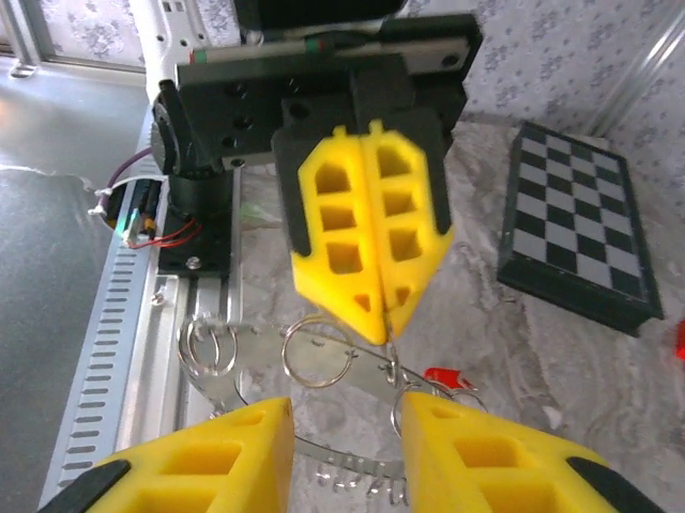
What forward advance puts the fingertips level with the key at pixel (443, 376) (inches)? roughly 9.5 in
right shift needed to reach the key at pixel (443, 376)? yes
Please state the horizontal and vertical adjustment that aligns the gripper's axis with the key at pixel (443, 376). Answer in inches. right 3.7 in and down 7.9 in
